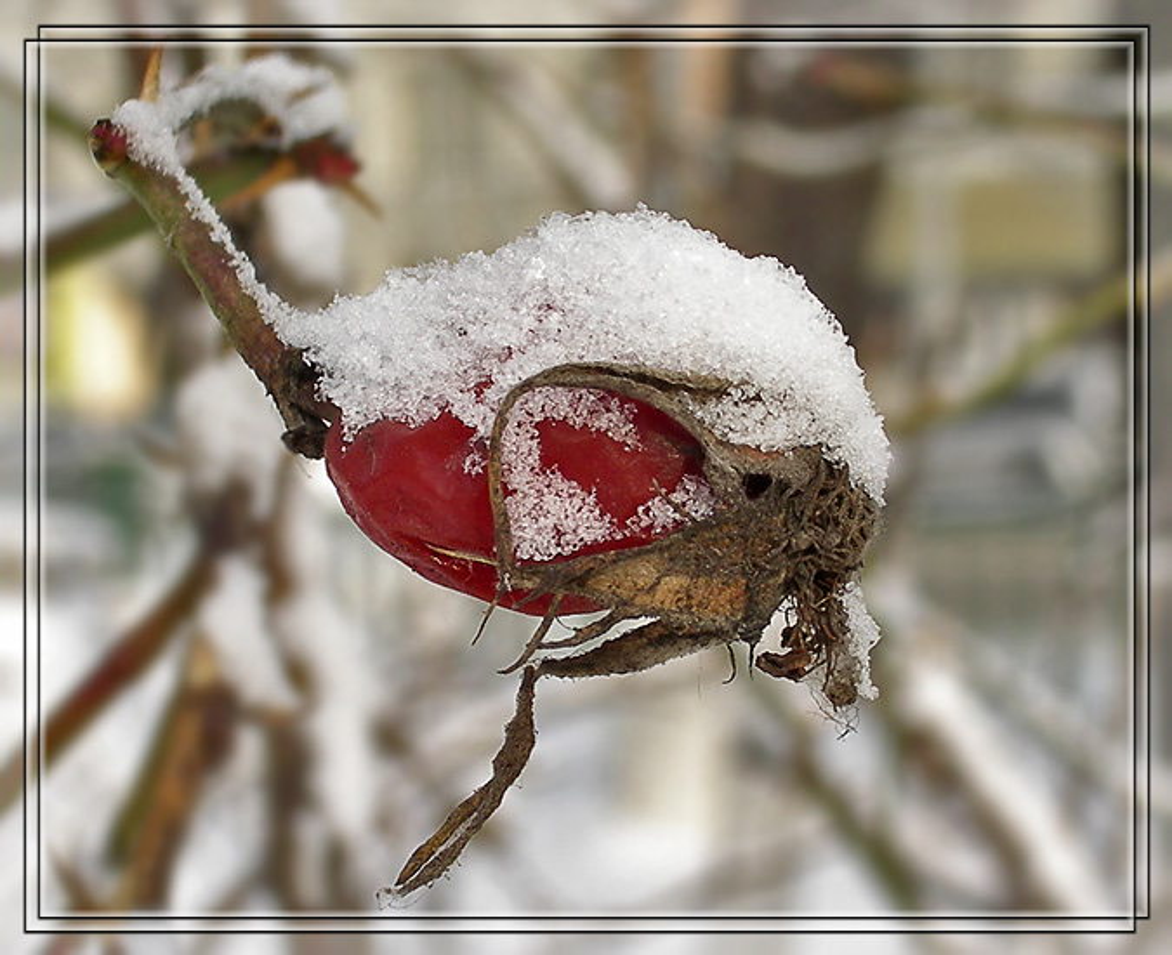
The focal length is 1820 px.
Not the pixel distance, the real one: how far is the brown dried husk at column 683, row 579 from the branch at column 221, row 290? 2.3 centimetres
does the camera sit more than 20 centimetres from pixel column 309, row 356 no
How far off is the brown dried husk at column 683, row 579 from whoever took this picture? 7.8 centimetres
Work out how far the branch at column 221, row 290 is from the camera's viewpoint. 7.9 centimetres
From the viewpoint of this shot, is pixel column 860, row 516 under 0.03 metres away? no
